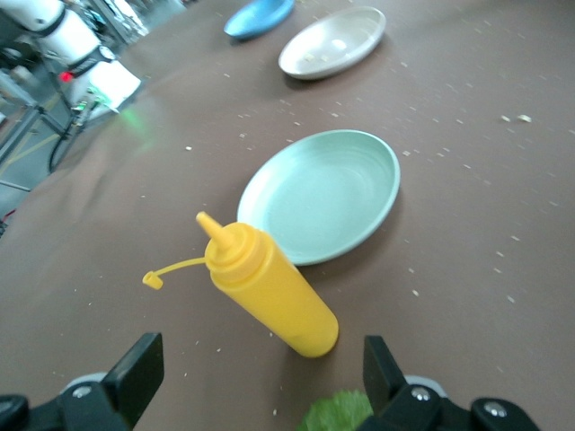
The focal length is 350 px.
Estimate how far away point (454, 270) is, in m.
0.301
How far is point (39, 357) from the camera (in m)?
0.475
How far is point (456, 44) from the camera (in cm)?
49.8
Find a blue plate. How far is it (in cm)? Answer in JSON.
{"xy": [256, 18], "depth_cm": 94.3}
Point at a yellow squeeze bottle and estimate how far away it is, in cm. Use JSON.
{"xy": [252, 271], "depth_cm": 21.2}
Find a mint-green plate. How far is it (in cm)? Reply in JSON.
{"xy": [322, 195], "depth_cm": 42.3}
